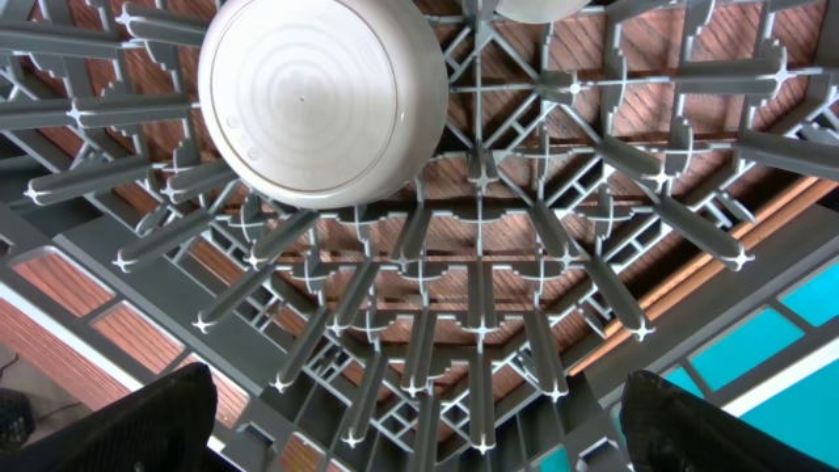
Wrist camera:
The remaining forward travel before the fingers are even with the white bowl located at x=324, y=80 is 11.3 centimetres.
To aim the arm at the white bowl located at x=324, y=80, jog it 3.9 centimetres to the left and 5.3 centimetres up.
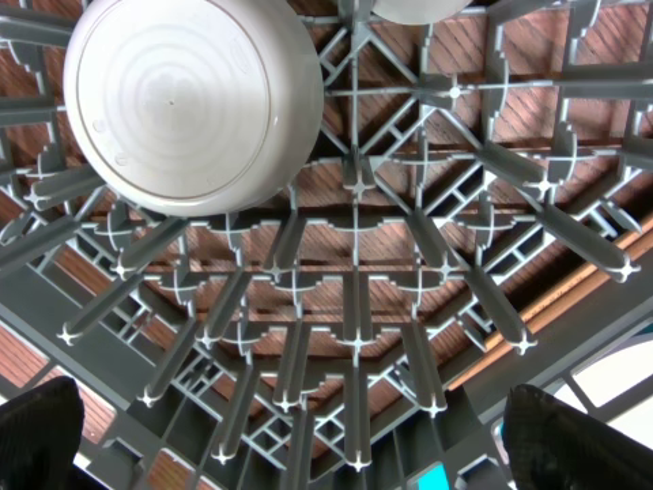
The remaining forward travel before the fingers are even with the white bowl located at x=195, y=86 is 11.3 centimetres.
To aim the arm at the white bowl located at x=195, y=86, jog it 3.9 centimetres to the left and 5.2 centimetres up.
